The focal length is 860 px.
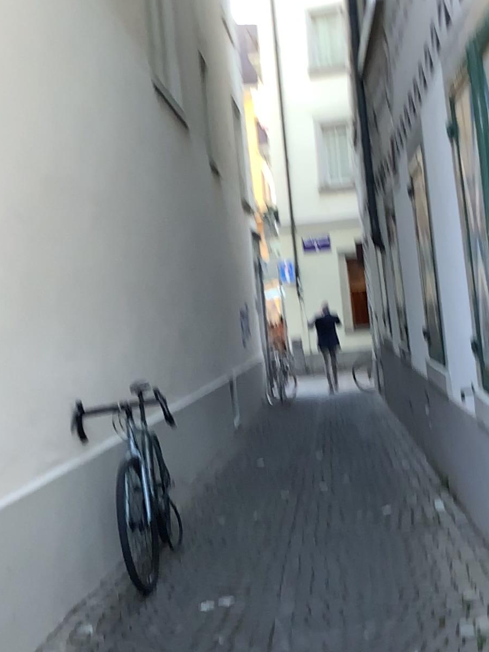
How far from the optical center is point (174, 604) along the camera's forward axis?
4.12 meters

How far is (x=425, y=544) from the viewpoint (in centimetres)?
461

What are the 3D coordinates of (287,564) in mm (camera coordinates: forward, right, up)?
(4563, 232, -1279)

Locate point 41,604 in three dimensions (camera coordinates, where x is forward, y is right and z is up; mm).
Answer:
(3793, -889, -1225)

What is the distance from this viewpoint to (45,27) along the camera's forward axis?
183 inches

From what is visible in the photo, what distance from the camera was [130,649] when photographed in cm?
359

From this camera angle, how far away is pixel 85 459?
4.58 m

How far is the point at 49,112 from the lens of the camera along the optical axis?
15.0ft

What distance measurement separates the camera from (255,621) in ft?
12.5

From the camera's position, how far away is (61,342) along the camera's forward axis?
4471 mm

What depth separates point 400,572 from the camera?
13.8 feet
